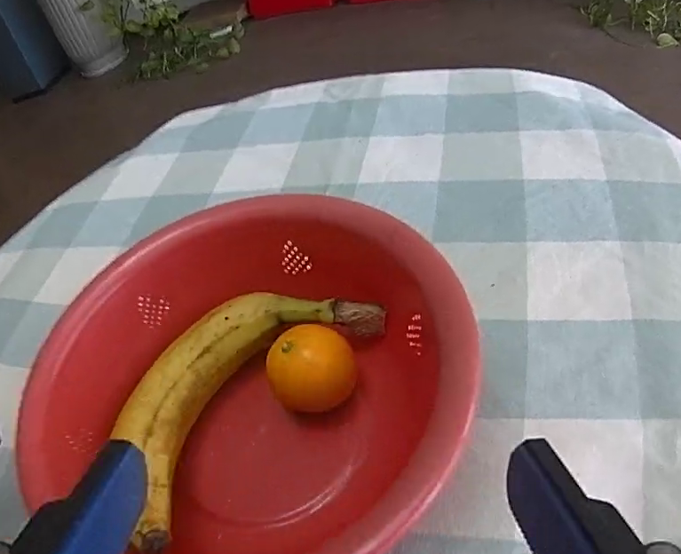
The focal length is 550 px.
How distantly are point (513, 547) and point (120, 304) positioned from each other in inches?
8.39

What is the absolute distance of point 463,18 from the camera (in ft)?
5.22

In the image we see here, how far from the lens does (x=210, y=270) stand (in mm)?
275

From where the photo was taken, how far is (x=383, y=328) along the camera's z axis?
245mm

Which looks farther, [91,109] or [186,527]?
[91,109]

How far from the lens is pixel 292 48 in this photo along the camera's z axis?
1700 mm

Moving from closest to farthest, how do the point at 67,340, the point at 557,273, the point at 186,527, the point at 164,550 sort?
the point at 164,550
the point at 186,527
the point at 67,340
the point at 557,273

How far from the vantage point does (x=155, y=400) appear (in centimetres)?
23.0

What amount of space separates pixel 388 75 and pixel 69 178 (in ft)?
4.60

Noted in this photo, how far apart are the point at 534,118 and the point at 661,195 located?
0.11m

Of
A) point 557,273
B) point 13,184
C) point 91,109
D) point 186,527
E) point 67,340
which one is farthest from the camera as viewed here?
point 91,109

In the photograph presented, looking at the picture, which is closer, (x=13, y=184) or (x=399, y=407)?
(x=399, y=407)

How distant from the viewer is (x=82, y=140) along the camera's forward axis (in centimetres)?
167.5

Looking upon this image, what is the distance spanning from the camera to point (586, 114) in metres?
0.35

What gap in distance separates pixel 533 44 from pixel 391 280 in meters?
1.45

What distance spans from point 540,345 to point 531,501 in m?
0.15

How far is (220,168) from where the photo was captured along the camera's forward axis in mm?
402

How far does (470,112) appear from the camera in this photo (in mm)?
382

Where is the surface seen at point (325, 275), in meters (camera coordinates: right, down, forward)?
(-0.007, -0.001, 0.266)

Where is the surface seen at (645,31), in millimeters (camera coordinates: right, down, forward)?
(939, -762, 1361)

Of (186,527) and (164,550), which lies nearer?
(164,550)

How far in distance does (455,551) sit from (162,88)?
1865 mm

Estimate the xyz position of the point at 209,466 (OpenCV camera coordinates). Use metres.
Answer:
(-0.060, 0.087, 0.235)
